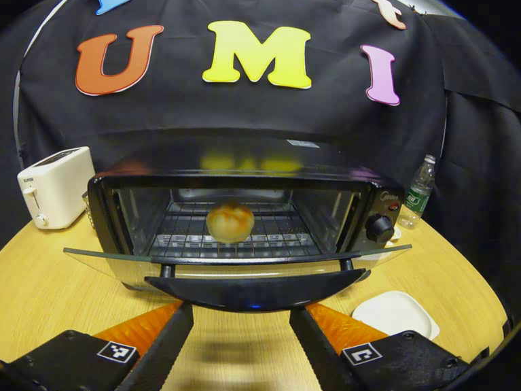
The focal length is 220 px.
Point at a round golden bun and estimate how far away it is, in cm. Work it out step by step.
Location: (229, 222)
Endpoints: (208, 229), (254, 217)
Span in pixels = √((254 - 208)² + (229 - 217)²) = 48 px
True span ≈ 6.1 cm
Depth = focal length · true span / span in pixels = 220 · 6.1 / 48 = 28.0 cm
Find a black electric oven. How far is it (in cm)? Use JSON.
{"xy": [237, 188], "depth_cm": 17.1}
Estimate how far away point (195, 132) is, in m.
0.543
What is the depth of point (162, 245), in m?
0.273
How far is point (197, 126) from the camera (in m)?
0.535
